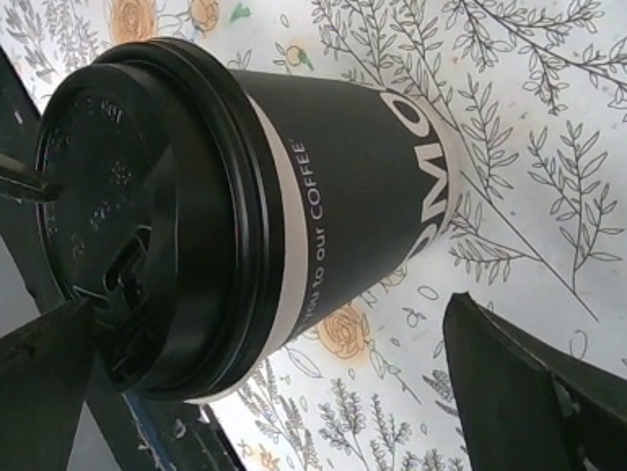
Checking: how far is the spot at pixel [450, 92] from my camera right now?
219 mm.
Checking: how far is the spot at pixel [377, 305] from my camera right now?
258 mm.
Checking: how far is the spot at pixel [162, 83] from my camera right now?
137 mm.
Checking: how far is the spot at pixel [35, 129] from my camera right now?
421 mm.
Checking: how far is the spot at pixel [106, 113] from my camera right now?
144 mm.
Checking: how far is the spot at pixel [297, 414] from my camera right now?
303 mm.
